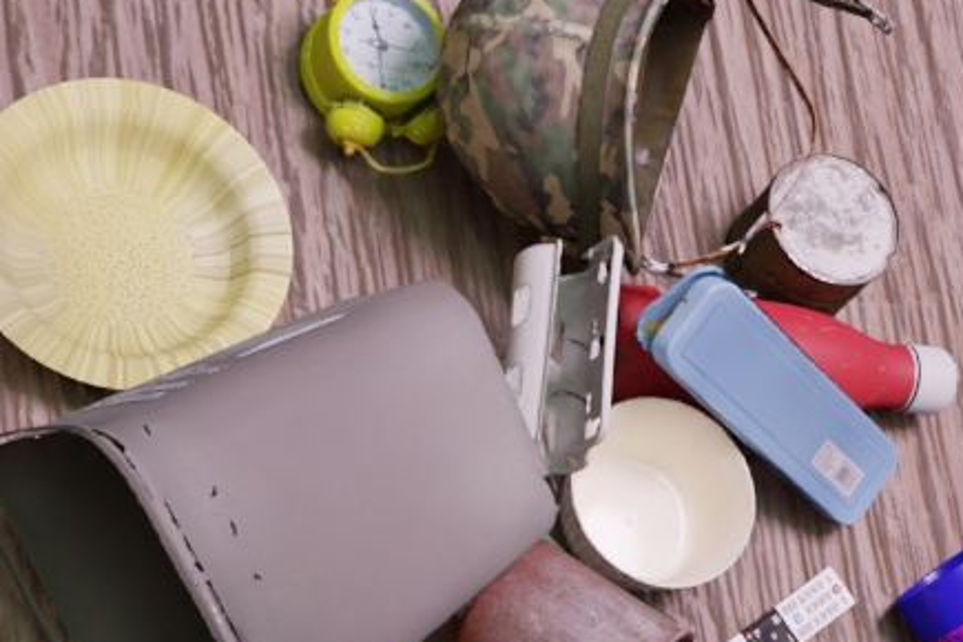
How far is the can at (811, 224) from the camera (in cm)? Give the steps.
Opposite edges: (871, 173), (760, 297)
Actual size parallel to the image plane ≈ 10.5 cm
Apparent size = √((871 - 760)² + (297 - 173)²) = 166 px
Focal length ≈ 2030 px
Distance = focal length · actual size / apparent size = 2030 · 10.5 / 166 = 128.4 cm
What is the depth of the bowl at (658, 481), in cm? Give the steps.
Opposite edges: (562, 494), (756, 494)
Actual size parallel to the image plane ≈ 11.4 cm
Apparent size = 756 - 562 = 194 px
Distance = focal length · actual size / apparent size = 2030 · 11.4 / 194 = 119.3 cm
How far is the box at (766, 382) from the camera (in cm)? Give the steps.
Opposite edges: (663, 293), (874, 498)
Actual size parallel to the image plane ≈ 17.5 cm
Apparent size = √((874 - 663)² + (498 - 293)²) = 294 px
Distance = focal length · actual size / apparent size = 2030 · 17.5 / 294 = 120.8 cm
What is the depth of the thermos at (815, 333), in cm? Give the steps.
Opposite edges: (617, 342), (953, 357)
Actual size parallel to the image plane ≈ 20.7 cm
Apparent size = √((953 - 617)² + (357 - 342)²) = 336 px
Distance = focal length · actual size / apparent size = 2030 · 20.7 / 336 = 125.1 cm
